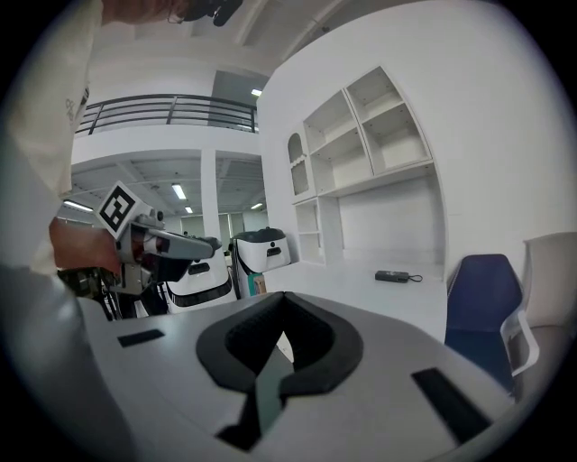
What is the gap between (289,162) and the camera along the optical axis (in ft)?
3.722

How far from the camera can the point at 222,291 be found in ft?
3.346

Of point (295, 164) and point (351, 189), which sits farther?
point (295, 164)

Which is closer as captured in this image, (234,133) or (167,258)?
(167,258)

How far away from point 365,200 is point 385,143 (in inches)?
16.22

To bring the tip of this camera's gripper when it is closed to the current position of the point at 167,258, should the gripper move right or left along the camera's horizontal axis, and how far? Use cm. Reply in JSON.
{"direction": "left", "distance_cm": 18.5}

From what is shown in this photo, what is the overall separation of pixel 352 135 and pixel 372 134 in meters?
0.130

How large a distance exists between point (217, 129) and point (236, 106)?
3.414ft

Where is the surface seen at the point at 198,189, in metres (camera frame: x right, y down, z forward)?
(-2.796, -1.189, 3.852)

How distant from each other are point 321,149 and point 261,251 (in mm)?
1011

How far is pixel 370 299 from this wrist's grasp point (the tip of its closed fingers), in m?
0.529

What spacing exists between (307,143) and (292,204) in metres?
0.503

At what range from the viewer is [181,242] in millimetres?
168

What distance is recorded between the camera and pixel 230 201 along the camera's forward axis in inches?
207.95

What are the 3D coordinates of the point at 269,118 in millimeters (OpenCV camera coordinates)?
(-277, -1763, 1865)

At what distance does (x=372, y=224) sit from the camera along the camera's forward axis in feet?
2.784

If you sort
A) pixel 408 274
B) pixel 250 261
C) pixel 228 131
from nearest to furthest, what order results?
pixel 408 274 → pixel 250 261 → pixel 228 131

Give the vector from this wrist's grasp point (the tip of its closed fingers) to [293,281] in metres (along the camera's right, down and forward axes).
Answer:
(0.049, 0.267, 0.655)

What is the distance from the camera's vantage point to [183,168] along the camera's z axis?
2.439 metres

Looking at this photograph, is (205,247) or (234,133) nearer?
(205,247)

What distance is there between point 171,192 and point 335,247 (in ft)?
15.648

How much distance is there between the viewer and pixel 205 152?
172.2 cm

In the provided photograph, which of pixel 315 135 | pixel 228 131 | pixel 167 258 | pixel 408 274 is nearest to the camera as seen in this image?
pixel 167 258

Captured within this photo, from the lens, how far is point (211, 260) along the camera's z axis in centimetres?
100.7

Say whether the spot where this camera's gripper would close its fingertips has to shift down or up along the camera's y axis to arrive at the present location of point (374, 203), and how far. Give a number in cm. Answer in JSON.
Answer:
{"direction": "up", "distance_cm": 21.3}

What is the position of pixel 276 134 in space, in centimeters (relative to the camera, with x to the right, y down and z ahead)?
(-14.2, -132.4, 173.8)

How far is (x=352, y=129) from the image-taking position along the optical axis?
0.641m
